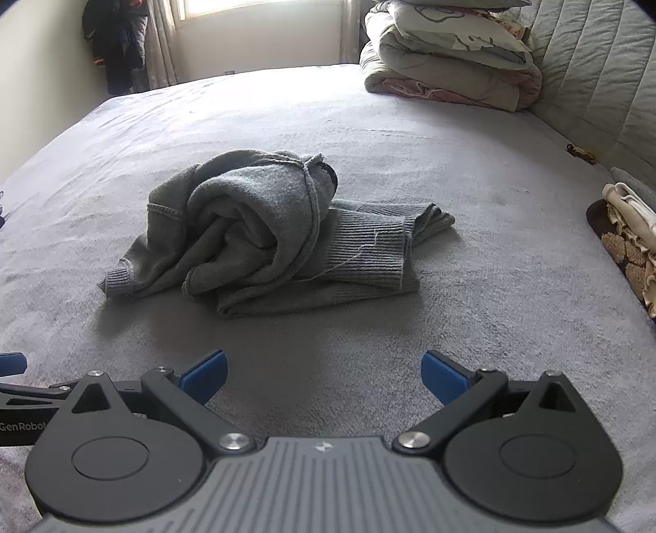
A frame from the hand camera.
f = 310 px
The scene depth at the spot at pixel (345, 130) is 505 mm.
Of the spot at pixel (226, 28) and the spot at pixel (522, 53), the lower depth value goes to the spot at pixel (522, 53).
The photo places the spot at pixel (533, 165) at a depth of 424 mm.
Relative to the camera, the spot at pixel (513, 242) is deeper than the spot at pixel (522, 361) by 94 mm.
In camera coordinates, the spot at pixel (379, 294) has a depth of 238 mm.
